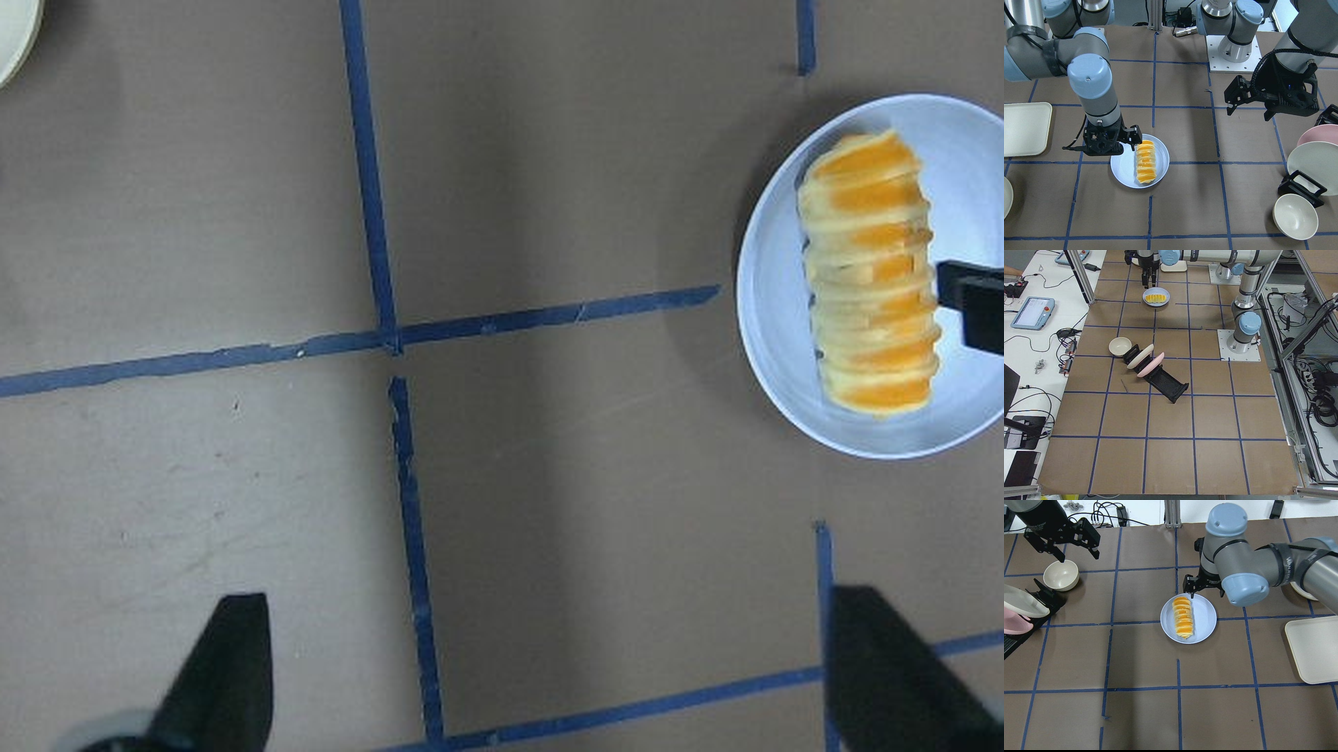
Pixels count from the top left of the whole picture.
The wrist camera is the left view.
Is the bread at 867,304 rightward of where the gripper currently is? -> Yes.
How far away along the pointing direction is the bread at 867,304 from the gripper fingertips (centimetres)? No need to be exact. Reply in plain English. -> Moving straight along its axis, the tool tip reaches the level of the bread at 867,304 after 32 centimetres.
